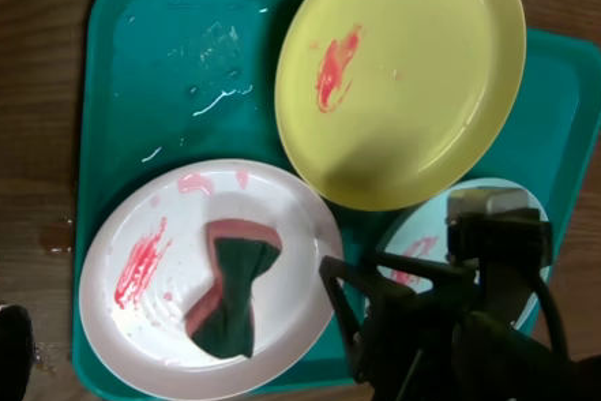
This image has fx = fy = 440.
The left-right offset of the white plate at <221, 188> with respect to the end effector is 16 mm left.
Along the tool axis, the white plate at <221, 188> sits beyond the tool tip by 198 mm.
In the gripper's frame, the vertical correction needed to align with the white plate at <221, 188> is 71 mm down.
